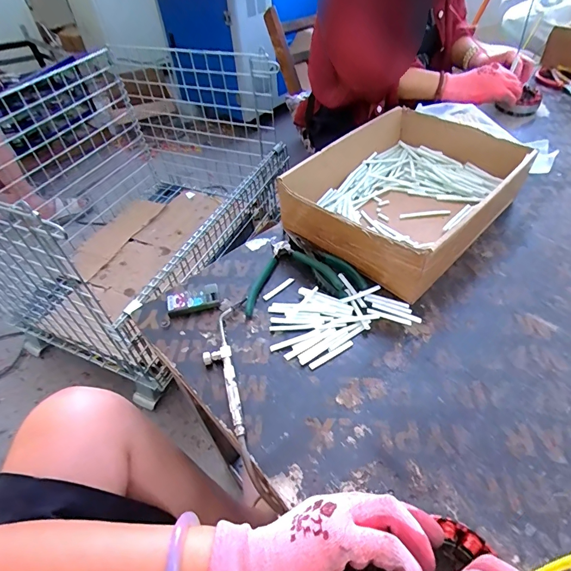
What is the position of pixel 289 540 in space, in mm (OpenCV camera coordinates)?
(3, 183, 271)

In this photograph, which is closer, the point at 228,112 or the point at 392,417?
the point at 392,417

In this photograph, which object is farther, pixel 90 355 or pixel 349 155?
pixel 90 355

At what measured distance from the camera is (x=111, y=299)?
3.886ft

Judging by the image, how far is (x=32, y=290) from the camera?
0.910 m

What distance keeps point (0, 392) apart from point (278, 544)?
3.898 feet

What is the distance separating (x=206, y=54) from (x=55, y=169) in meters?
0.641

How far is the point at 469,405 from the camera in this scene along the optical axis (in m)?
0.384

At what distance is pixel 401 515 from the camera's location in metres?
0.269

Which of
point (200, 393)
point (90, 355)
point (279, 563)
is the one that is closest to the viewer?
point (279, 563)

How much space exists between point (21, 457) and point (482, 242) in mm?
631

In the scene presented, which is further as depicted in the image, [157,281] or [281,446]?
[157,281]

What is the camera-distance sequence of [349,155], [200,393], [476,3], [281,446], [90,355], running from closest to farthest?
1. [281,446]
2. [200,393]
3. [349,155]
4. [90,355]
5. [476,3]

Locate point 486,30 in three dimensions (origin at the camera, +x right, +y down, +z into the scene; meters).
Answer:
(0.706, -0.893, 1.322)

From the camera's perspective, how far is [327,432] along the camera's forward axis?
37.8 centimetres

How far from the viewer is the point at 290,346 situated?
445mm

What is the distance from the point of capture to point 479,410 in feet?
1.245

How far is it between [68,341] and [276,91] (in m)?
0.943

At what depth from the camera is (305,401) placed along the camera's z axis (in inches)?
15.78

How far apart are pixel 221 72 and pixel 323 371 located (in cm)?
102.2

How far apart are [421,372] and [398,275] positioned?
121 millimetres

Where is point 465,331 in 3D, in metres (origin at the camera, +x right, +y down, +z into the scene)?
(0.212, 0.055, 0.444)

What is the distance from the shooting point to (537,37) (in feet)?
3.429
